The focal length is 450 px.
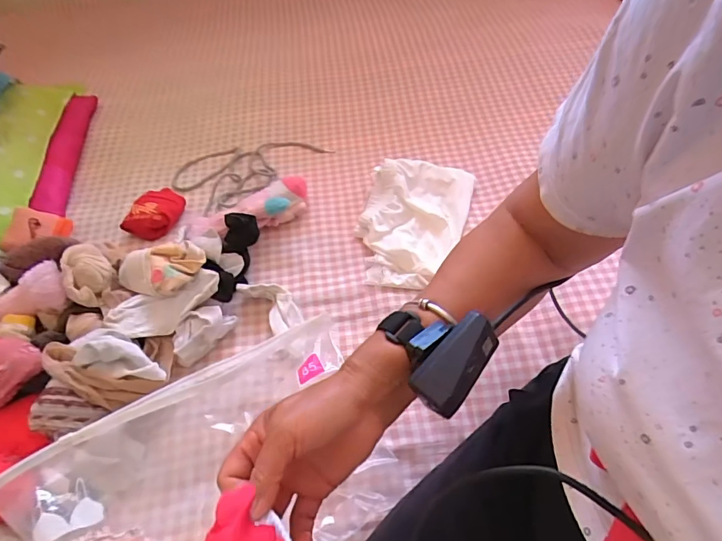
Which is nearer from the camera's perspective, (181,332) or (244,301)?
(181,332)

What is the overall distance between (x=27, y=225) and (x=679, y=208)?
768 mm

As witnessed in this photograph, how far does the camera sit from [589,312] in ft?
1.91

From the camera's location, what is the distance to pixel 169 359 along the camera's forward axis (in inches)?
22.03

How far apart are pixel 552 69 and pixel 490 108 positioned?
128 mm

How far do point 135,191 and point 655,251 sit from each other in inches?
30.78

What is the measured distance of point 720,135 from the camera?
0.576 ft

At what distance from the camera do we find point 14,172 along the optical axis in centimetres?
72.0

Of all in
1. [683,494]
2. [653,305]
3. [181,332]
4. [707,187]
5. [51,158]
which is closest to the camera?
[707,187]

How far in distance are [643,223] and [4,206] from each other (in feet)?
2.68

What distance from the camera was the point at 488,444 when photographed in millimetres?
406

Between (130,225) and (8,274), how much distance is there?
0.16 m

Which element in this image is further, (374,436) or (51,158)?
(51,158)

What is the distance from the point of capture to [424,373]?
11.91 inches

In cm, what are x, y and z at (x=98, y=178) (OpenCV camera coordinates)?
(-45.3, -15.9, 78.5)

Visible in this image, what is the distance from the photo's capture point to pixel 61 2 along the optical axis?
3.870ft

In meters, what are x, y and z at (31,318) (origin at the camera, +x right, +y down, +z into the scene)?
(-0.406, 0.059, 0.560)

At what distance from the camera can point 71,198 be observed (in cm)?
74.6

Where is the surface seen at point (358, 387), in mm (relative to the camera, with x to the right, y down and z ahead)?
(-2, 82, 319)

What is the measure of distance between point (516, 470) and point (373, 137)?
0.76 m

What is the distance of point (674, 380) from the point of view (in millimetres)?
198

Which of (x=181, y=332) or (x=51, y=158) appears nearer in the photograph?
(x=181, y=332)

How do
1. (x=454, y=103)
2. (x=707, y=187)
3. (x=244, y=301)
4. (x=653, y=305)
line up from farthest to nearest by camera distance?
(x=454, y=103)
(x=244, y=301)
(x=653, y=305)
(x=707, y=187)
